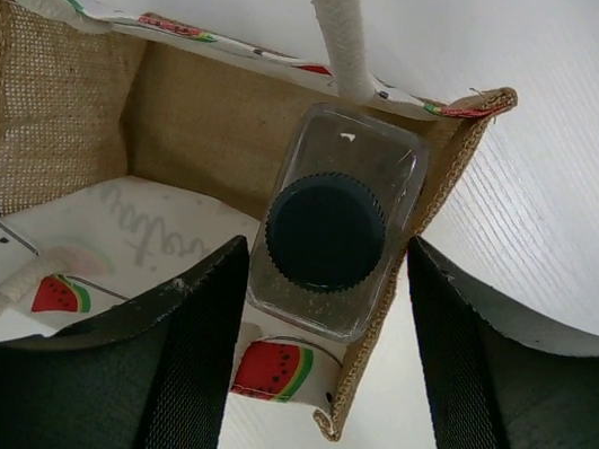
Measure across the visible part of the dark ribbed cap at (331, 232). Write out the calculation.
Real span: about 3.5 cm
Edges: (266, 232), (384, 232)
Span in the image = 384 - 266 = 118 px
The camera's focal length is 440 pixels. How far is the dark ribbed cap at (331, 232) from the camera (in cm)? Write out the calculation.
Depth = focal length * real span / span in the image = 440 * 3.5 / 118 = 13.1 cm
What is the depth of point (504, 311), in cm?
8.5
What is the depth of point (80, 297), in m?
0.200
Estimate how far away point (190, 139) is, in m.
0.312
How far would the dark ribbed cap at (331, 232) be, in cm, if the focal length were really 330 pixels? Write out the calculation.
Depth = focal length * real span / span in the image = 330 * 3.5 / 118 = 9.8 cm
